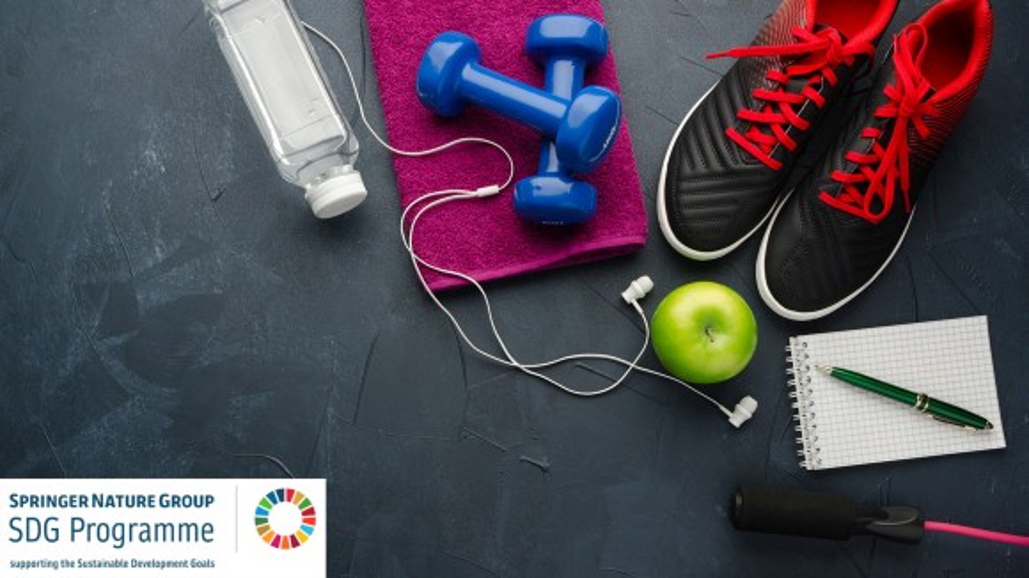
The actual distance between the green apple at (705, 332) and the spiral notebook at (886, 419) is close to 16.5 cm.
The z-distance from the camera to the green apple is 103.9 cm.
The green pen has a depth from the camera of 108.3 cm.
